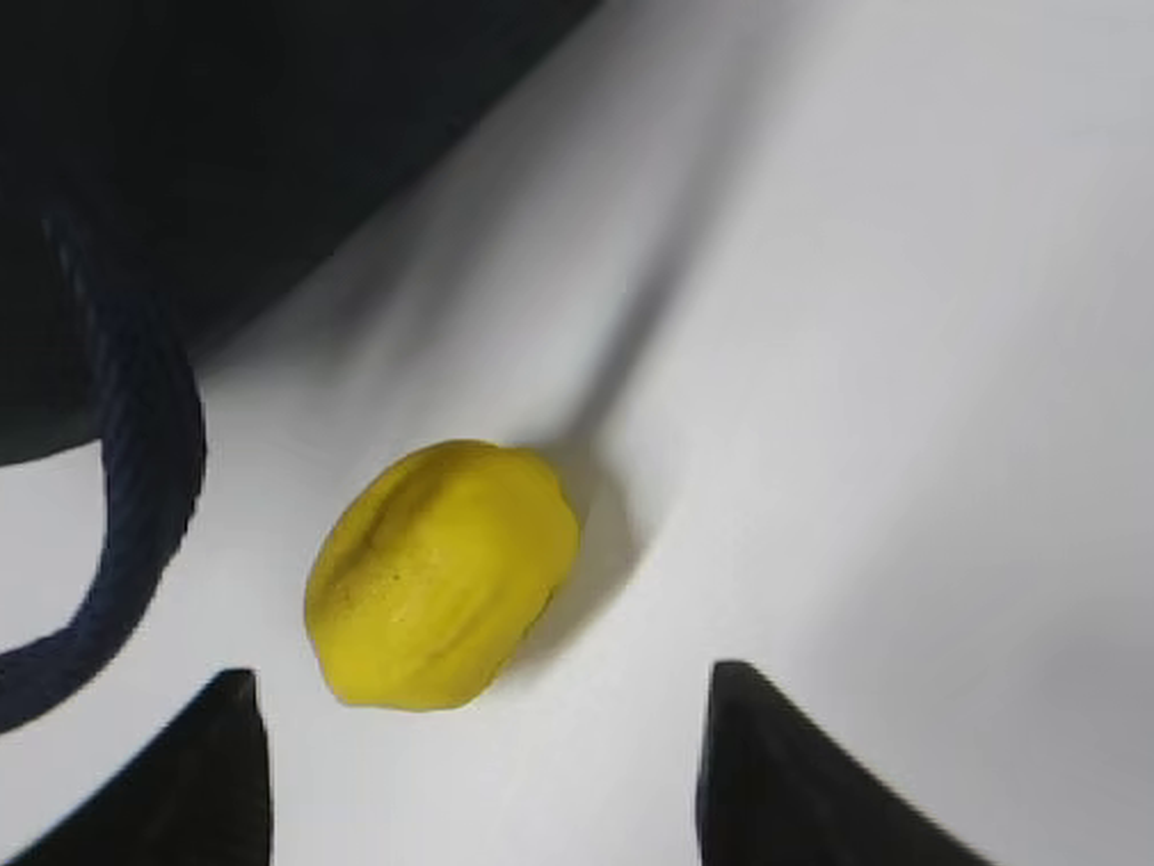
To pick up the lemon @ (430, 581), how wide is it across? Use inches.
About 1.8in
